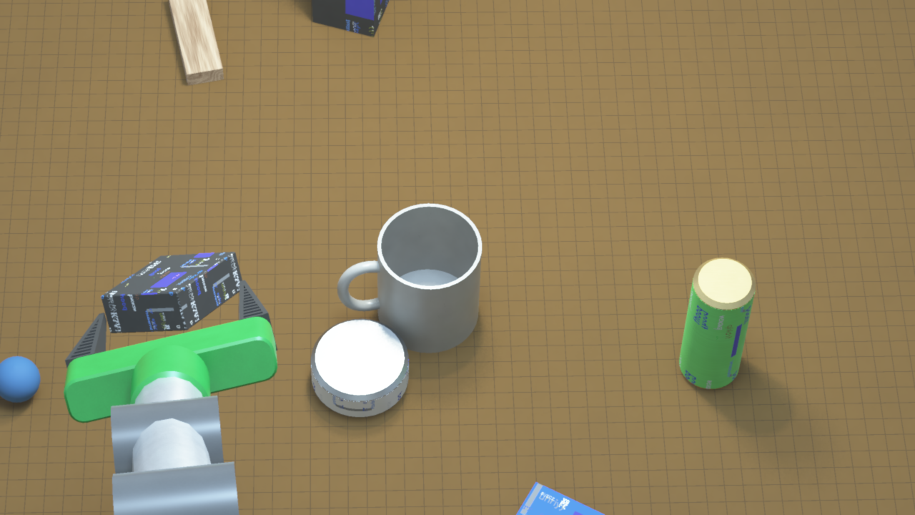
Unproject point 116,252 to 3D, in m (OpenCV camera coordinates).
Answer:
(-0.309, -0.004, 2.336)

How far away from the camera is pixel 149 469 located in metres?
1.422

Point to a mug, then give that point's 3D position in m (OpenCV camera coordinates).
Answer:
[424, 260], at (-0.030, 0.003, 2.317)

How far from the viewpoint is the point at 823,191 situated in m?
2.394

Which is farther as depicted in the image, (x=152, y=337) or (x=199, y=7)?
(x=199, y=7)

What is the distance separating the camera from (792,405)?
2260 millimetres

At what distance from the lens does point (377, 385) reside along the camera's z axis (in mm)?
2220

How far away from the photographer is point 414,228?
227.3 cm

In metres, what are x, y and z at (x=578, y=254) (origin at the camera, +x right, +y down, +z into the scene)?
(0.110, -0.002, 2.347)

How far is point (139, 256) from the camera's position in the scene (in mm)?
2335

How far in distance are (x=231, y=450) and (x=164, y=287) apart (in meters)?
0.410

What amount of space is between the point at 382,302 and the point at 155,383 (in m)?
0.660

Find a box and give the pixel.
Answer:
(172, 292)

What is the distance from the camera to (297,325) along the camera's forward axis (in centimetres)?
229.6

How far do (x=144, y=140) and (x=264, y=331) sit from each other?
0.747 m

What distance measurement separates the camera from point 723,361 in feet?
7.306

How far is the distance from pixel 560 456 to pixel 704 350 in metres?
0.154

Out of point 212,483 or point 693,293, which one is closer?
point 212,483

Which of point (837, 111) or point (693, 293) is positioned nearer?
point (693, 293)
